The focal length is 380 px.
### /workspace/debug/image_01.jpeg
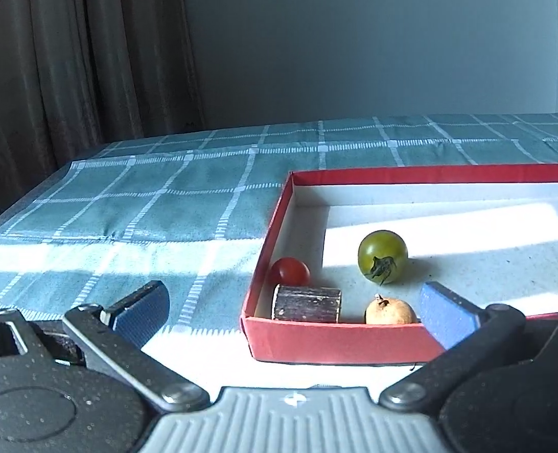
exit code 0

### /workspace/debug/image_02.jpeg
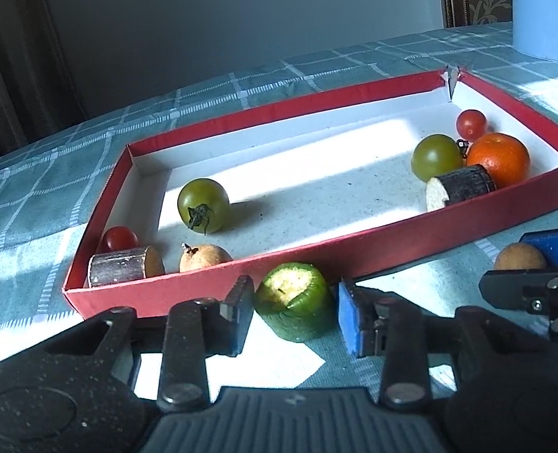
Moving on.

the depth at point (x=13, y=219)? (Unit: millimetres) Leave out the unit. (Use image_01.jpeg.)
390

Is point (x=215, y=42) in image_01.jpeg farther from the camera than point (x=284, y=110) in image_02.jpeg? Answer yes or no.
Yes

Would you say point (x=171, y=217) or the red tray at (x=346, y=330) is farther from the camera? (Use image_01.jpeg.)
point (x=171, y=217)

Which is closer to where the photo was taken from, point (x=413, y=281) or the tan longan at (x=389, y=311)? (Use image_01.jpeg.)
tan longan at (x=389, y=311)

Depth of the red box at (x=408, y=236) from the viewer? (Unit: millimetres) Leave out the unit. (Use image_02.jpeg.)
173

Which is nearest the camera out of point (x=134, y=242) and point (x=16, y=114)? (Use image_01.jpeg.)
point (x=134, y=242)

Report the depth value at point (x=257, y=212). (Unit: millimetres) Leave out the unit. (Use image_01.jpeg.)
345

